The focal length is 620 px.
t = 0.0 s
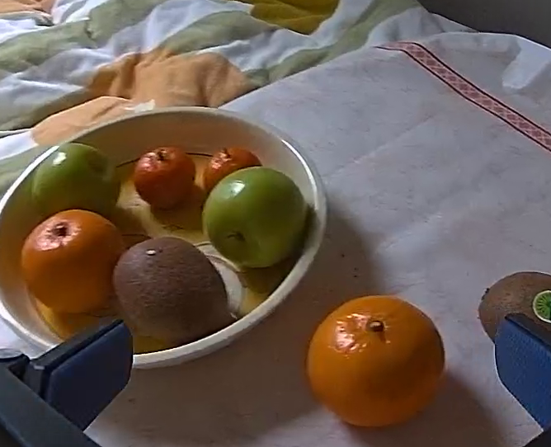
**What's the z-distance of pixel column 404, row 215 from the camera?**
37.3 centimetres.

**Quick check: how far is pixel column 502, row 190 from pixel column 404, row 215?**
7.1 centimetres.

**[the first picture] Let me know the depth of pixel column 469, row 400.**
28.2 centimetres.

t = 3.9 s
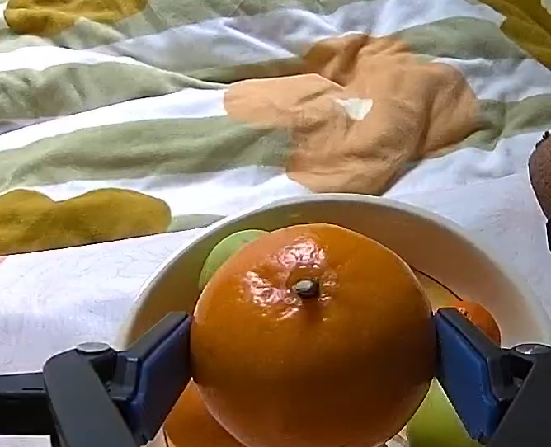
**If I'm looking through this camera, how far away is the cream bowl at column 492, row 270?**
28.9 centimetres.

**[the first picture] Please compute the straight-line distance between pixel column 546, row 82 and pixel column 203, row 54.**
51.3 centimetres.

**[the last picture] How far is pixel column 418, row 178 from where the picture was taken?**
63.0 centimetres.

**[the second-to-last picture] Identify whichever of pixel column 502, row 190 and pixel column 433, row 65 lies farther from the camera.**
Pixel column 433, row 65.

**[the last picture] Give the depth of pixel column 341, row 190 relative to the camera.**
60.8 centimetres.

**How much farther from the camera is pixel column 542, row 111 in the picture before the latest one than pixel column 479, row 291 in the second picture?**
13.8 centimetres.

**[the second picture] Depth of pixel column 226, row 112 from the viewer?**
66.5 centimetres.

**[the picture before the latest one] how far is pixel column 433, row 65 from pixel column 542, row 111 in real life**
9.9 centimetres.

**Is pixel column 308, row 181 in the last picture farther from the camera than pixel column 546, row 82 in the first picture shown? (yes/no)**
Yes.

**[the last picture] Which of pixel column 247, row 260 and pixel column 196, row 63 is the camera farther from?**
Pixel column 196, row 63.

